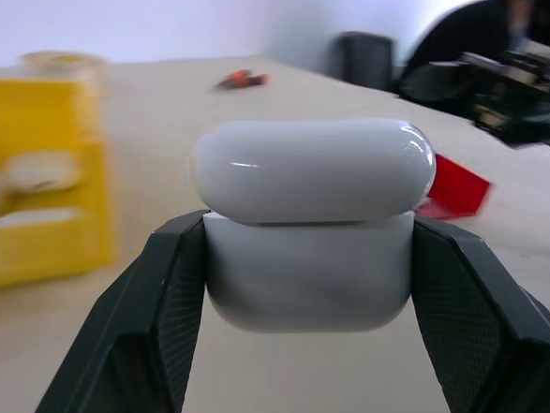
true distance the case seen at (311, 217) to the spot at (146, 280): 1.4 inches
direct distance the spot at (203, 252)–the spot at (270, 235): 0.7 inches
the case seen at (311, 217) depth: 3.2 inches
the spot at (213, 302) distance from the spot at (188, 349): 0.7 inches
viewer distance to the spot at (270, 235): 3.3 inches
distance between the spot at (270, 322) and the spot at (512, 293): 2.0 inches
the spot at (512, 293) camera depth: 2.5 inches
